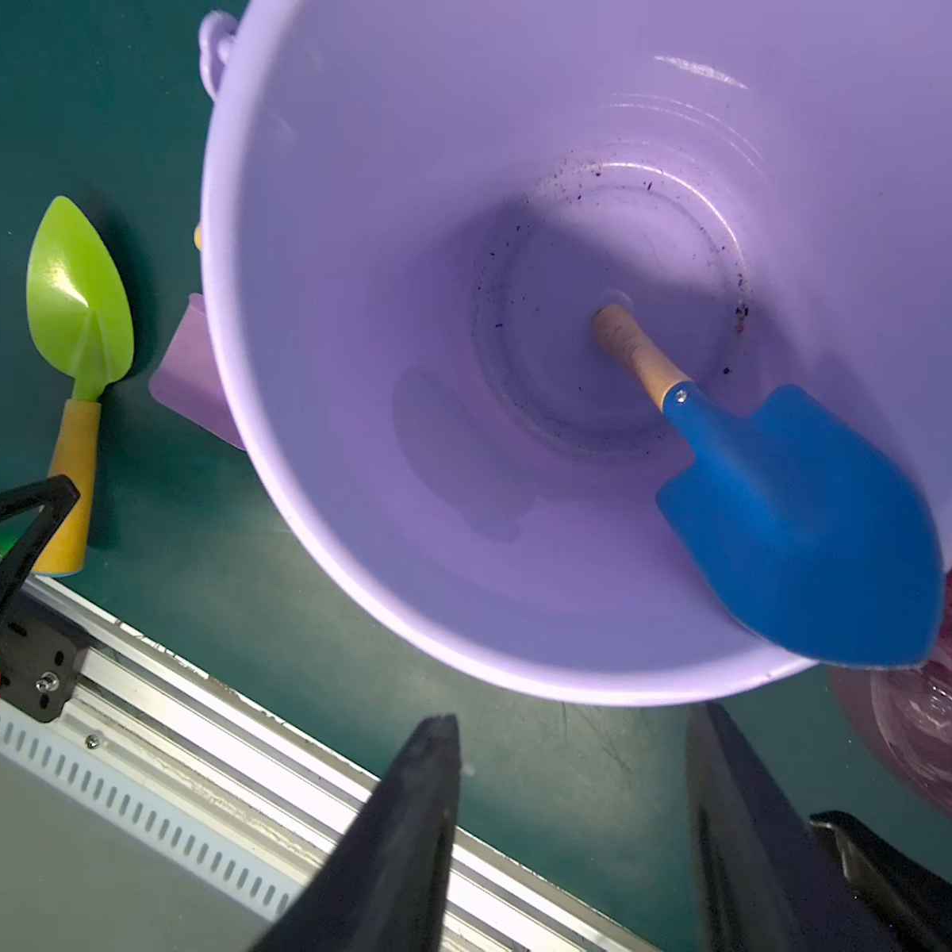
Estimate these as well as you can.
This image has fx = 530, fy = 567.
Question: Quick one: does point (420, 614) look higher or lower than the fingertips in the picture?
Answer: Higher

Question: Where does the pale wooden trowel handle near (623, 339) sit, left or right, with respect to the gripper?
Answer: Right

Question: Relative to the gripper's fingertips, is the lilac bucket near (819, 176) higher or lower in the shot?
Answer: Higher

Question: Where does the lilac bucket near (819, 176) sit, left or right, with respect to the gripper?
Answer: Right

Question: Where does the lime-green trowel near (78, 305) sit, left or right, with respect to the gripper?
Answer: Left

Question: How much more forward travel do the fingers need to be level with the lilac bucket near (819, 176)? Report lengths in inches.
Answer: ~6.2 inches

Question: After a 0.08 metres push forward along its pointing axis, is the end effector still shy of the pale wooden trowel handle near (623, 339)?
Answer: Yep

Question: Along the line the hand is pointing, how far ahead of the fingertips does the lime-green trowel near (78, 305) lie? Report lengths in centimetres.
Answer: ~25.5 centimetres

